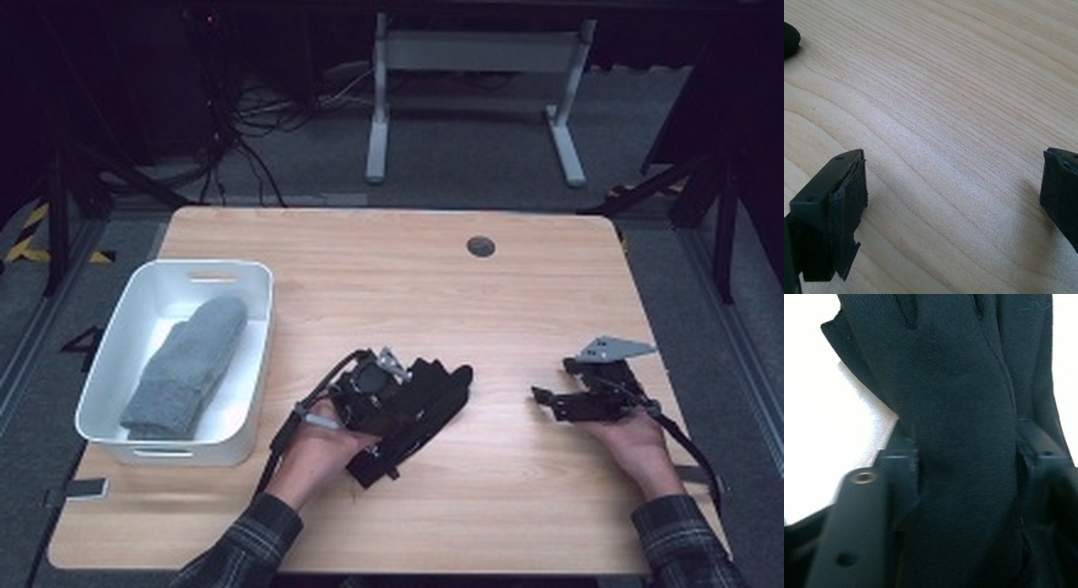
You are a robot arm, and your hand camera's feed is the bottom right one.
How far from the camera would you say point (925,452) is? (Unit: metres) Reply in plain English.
Looks like 0.094 metres.

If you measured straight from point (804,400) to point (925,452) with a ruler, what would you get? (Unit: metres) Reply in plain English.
About 0.065 metres, straight-line.

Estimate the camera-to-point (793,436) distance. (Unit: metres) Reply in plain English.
Its depth is about 0.117 metres.

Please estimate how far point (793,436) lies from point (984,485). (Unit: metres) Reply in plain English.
Just about 0.083 metres.

